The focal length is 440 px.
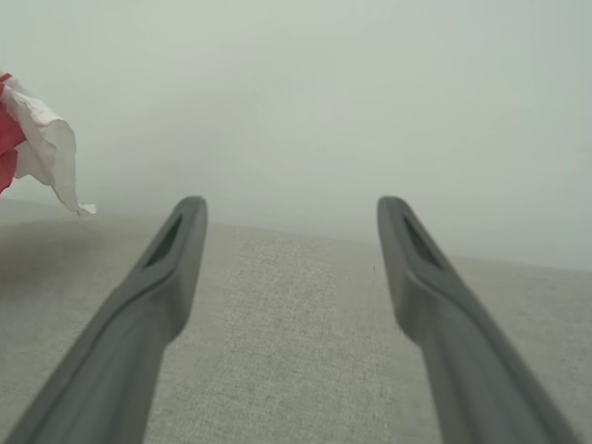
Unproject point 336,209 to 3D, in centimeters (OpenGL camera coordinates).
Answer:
(5.3, 1.8, -58.3)

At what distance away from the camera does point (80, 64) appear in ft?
1.961

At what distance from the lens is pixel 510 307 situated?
0.323 m

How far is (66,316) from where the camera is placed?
314 millimetres

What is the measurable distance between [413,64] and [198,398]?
40.2 centimetres

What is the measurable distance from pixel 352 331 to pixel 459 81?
320mm

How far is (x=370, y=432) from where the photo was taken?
0.760ft

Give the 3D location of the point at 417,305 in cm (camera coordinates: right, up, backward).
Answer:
(2.3, -1.6, -8.4)

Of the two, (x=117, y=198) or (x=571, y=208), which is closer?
(x=571, y=208)

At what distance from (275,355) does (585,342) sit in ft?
0.666

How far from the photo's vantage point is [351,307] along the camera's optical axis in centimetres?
32.4

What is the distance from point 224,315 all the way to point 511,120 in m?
0.376

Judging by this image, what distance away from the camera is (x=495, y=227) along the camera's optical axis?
533mm

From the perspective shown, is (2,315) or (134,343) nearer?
(134,343)

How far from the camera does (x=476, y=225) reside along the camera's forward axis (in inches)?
21.21

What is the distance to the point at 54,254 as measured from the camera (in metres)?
0.400

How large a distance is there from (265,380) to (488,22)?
1.349ft

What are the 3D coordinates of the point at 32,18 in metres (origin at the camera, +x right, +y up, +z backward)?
(-0.382, 0.294, -0.587)

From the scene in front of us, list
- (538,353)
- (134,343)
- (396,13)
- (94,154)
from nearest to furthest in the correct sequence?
(134,343) → (538,353) → (396,13) → (94,154)

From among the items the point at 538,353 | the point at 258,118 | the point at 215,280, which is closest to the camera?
the point at 538,353

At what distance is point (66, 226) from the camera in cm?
45.6

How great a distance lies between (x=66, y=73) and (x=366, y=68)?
0.441m

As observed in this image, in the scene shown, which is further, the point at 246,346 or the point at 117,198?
the point at 117,198
